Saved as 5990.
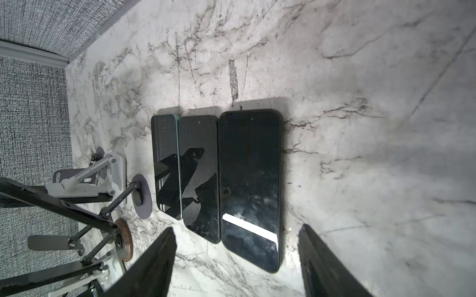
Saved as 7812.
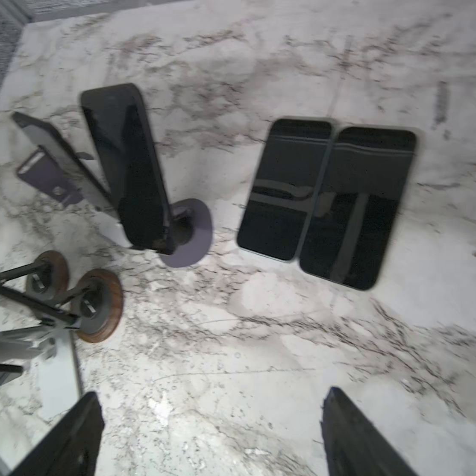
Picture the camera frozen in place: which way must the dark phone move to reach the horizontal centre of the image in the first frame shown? Right
